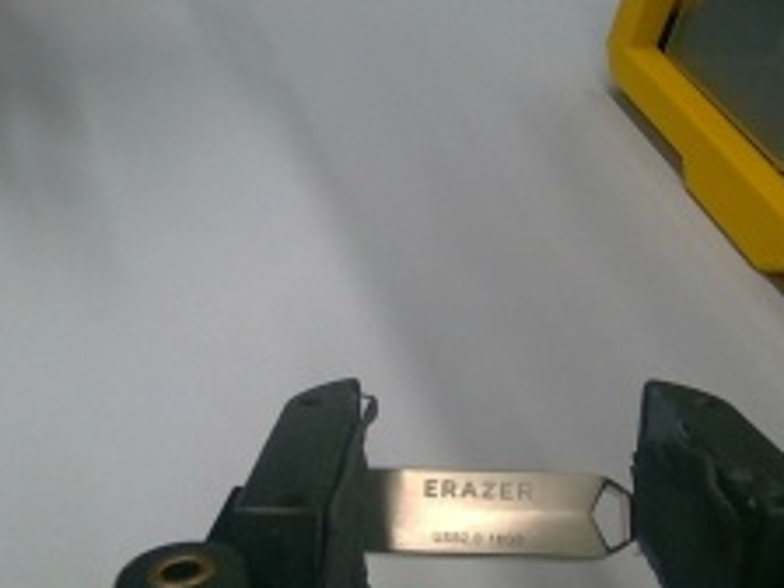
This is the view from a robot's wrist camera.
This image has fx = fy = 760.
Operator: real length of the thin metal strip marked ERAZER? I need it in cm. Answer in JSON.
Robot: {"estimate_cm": 3.0}
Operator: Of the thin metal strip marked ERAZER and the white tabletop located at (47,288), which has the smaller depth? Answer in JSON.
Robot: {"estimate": "thin metal strip marked ERAZER"}
